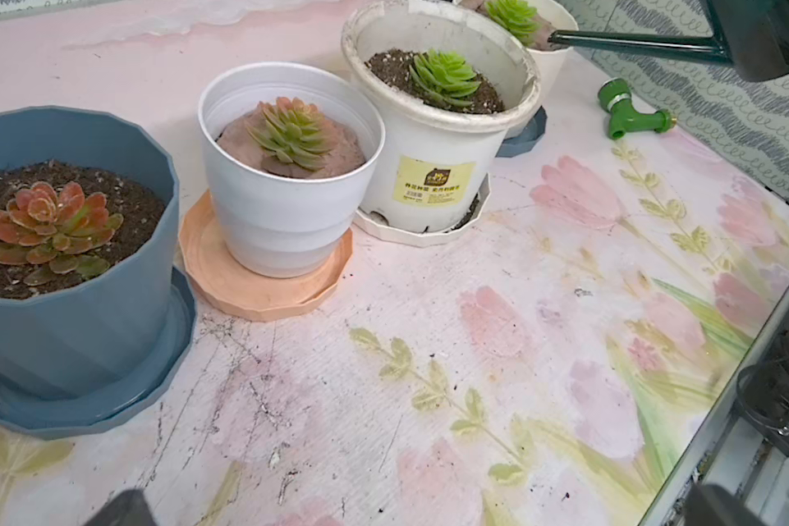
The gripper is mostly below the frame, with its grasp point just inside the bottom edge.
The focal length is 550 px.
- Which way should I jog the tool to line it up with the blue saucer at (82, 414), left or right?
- left
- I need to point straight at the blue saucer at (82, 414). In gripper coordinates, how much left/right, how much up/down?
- 20.6 centimeters left, 17.1 centimeters down
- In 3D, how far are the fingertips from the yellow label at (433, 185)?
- 37.2 centimeters
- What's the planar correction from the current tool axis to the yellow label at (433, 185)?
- 1.1 centimeters right, 10.6 centimeters down
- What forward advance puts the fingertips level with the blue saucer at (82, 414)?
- 18.5 centimeters
